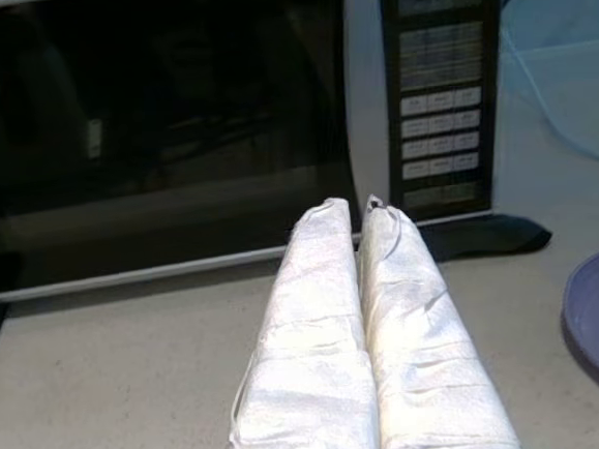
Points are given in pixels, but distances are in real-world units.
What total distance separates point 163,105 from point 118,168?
0.067 meters

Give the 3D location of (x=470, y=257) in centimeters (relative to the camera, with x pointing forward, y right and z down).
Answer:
(61.6, 15.7, 3.1)

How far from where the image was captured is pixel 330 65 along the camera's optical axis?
52.8cm

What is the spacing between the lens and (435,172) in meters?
0.585

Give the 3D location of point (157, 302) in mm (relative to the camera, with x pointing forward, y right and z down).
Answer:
(613, -132, 73)

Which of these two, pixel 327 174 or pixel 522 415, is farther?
pixel 327 174

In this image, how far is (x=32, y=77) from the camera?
1.663 ft

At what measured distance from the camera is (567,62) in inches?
36.87

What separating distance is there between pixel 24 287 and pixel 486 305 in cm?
40.4

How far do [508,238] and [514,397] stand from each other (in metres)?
0.180

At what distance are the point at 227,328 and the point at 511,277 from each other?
25.3 cm

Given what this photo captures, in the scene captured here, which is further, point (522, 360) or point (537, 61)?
point (537, 61)

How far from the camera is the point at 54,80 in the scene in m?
0.511

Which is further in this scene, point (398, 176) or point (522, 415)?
point (398, 176)

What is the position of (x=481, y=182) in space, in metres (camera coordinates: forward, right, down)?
(0.596, 0.161, -0.036)

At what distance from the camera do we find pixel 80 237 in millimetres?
574

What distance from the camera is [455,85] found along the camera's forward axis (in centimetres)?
54.7

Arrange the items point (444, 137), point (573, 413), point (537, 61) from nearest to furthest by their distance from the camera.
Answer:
point (573, 413)
point (444, 137)
point (537, 61)

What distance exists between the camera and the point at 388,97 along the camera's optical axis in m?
0.545

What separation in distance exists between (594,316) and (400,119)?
218mm

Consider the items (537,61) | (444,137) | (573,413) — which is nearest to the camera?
(573,413)

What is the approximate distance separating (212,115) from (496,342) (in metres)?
0.287

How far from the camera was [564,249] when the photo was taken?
0.609 m
